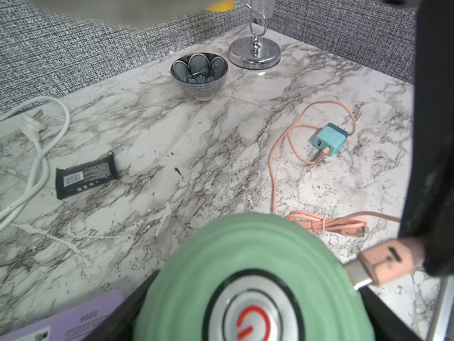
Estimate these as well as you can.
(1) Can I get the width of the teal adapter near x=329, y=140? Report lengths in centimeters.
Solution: 4.6 cm
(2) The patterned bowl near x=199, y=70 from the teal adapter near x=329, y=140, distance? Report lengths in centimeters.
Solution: 30.8 cm
